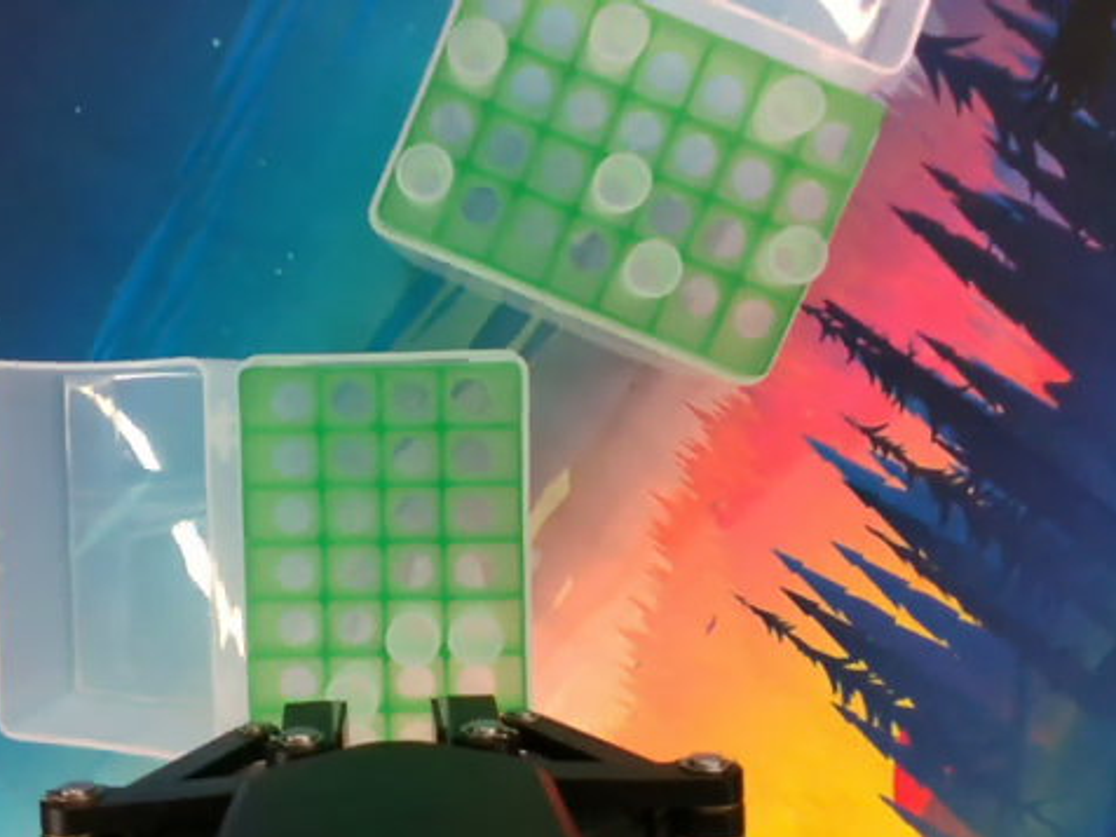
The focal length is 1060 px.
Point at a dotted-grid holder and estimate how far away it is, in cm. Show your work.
Position in the image: (624, 165)
Opposite edges: (423, 89), (825, 257)
Size in the image = √((825 - 423)² + (257 - 89)²) = 436 px
Real size ≈ 12.0 cm
Distance = focal length × real size / size in the image = 1060 × 12.0 / 436 = 29.2 cm
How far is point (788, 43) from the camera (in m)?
0.30
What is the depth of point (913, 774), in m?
0.45
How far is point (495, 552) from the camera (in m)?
0.31
